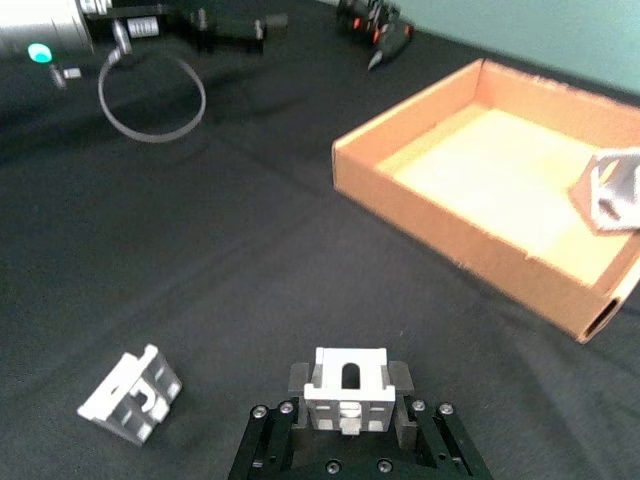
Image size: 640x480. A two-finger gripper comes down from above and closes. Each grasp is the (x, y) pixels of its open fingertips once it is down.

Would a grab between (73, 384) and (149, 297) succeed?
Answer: No

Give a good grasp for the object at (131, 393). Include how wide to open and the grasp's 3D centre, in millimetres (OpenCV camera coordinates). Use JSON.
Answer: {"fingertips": [[109, 479], [189, 346]], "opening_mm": 66, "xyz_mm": [-80, 80, 190]}

